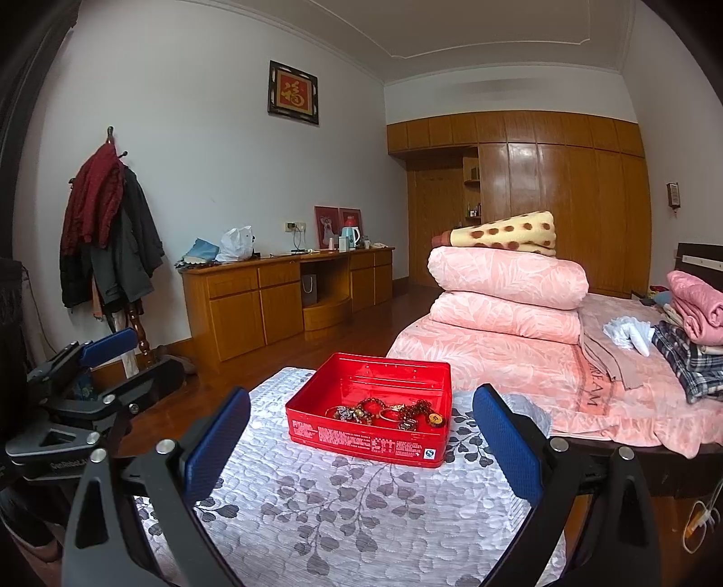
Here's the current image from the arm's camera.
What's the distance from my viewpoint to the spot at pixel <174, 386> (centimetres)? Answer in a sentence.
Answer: I'd say 12.0 cm.
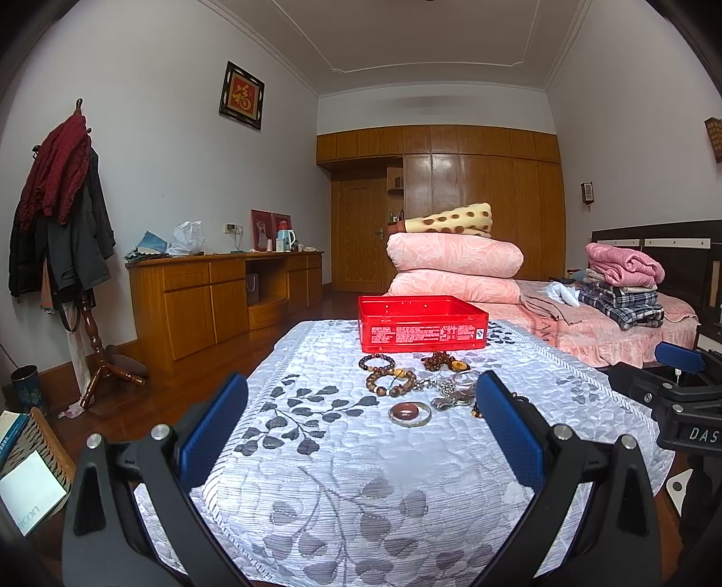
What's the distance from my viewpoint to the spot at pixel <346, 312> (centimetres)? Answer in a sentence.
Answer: I'd say 302.5 cm.
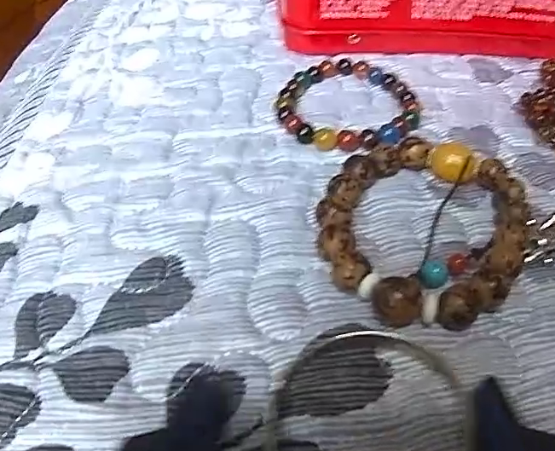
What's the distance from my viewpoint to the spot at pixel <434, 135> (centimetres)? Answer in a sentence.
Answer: I'd say 20.2 cm.
